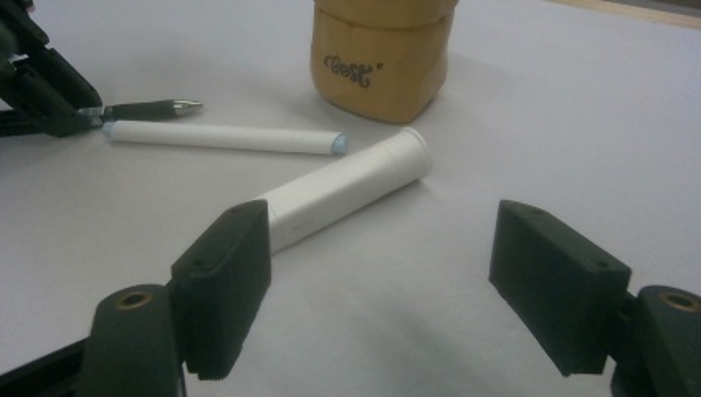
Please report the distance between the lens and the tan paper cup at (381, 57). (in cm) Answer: 18.5 centimetres
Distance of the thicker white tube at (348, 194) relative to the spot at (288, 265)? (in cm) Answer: 4.0 centimetres
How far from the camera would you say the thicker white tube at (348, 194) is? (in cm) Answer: 15.7 centimetres
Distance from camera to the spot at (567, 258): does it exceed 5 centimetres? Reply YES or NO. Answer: YES
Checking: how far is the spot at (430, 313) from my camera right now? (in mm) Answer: 139 millimetres
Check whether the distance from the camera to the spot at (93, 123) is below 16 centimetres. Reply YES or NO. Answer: NO
